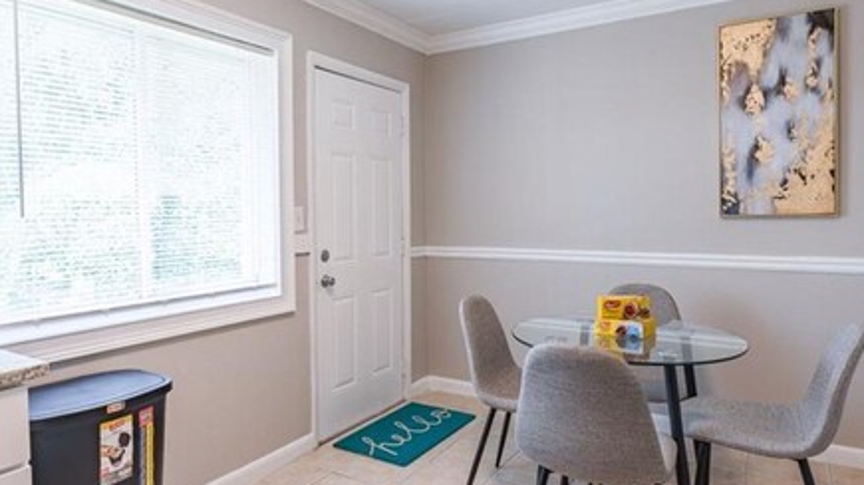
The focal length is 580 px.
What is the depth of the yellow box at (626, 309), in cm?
243.0
